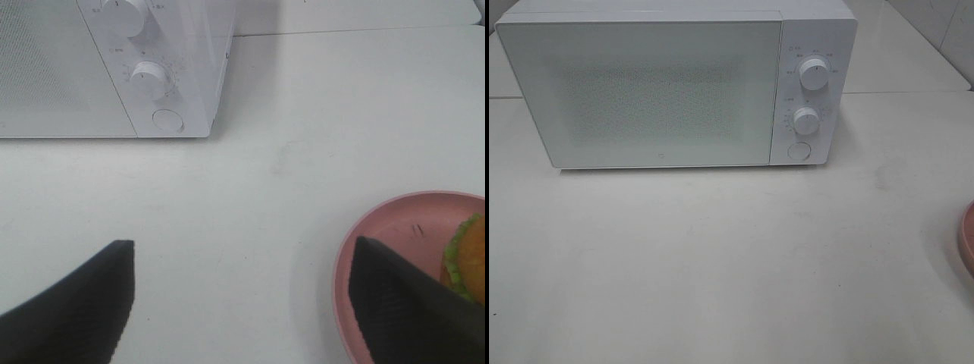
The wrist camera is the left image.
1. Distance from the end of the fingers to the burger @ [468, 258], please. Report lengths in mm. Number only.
217
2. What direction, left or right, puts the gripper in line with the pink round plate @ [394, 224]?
right
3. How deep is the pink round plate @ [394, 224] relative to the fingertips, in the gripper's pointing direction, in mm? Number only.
214
